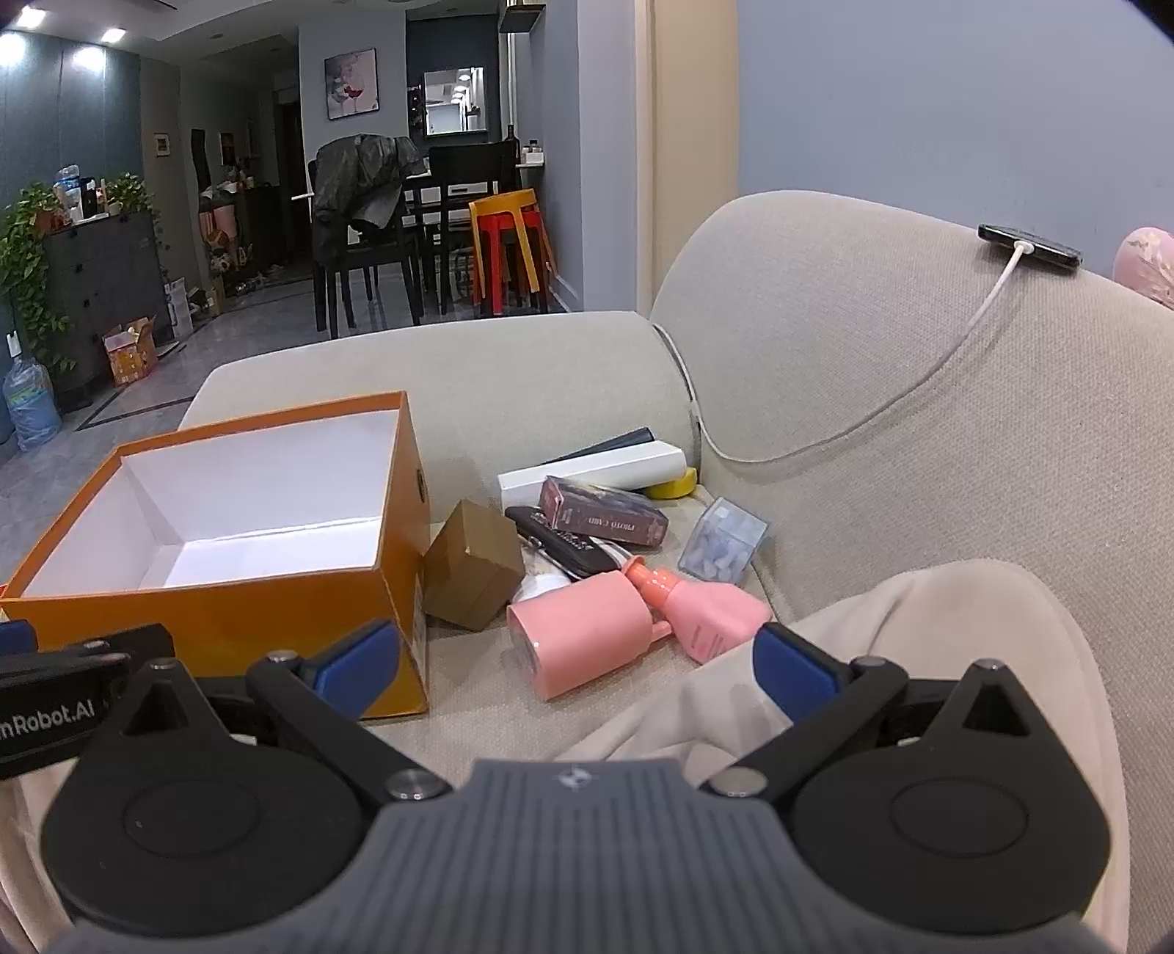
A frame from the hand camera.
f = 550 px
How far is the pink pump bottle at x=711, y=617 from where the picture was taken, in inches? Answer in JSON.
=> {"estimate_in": 11.7}
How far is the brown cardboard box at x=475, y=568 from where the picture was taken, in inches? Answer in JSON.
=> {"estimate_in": 12.2}
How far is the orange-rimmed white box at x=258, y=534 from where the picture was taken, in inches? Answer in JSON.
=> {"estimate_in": 16.0}
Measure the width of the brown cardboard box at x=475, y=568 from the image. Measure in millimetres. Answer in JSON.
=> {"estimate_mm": 58}
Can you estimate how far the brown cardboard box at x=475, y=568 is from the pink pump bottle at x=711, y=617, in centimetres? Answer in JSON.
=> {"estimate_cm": 13.7}
